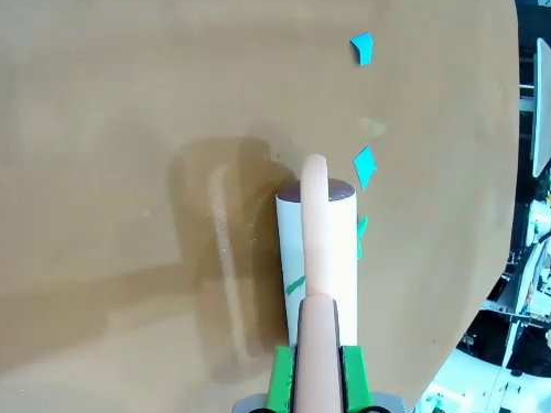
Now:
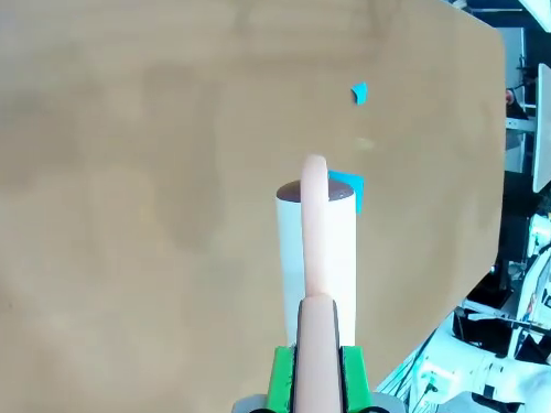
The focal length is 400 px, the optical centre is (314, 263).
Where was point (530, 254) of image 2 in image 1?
[529, 243]
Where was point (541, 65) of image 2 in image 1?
[540, 40]
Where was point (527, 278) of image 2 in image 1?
[526, 268]
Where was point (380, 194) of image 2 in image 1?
[392, 203]
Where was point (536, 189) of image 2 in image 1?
[535, 174]
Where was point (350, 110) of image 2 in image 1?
[348, 76]
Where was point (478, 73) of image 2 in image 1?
[496, 40]
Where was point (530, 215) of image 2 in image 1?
[529, 201]
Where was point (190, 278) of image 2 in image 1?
[74, 403]
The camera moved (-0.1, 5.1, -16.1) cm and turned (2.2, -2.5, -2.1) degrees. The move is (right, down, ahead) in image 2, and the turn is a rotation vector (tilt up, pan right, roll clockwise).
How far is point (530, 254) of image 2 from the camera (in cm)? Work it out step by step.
Match in image 1: (529, 243)
Lens distortion: too large to triangulate
Depth by eye ≈ 177.8 cm
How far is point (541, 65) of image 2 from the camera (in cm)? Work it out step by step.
Match in image 1: (540, 40)
Lens distortion: too large to triangulate
Depth by eye ≈ 142.3 cm
